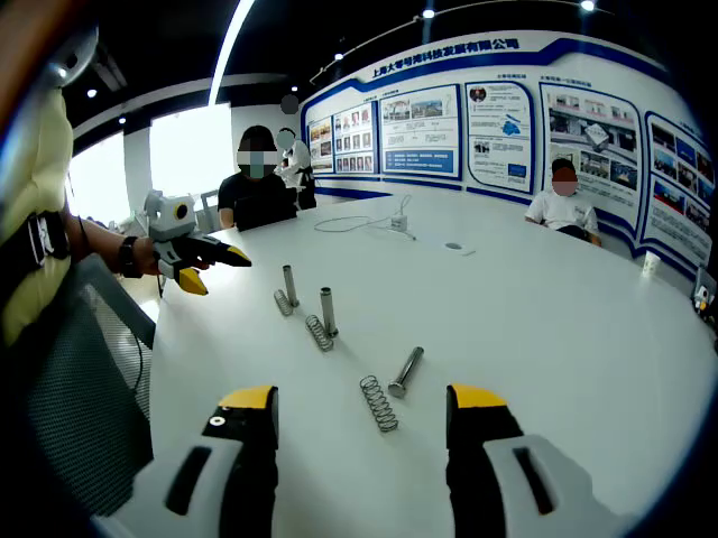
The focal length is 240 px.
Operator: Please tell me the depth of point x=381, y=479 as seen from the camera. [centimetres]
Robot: 12 centimetres or so.
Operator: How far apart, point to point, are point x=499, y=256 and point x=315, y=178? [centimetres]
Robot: Best guess: 449 centimetres.
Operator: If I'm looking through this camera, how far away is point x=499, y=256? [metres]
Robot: 0.45 metres, roughly.
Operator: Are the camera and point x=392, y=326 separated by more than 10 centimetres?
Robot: yes
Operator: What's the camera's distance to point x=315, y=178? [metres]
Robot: That's 4.33 metres.
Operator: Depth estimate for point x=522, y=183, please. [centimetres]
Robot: 159 centimetres from the camera.
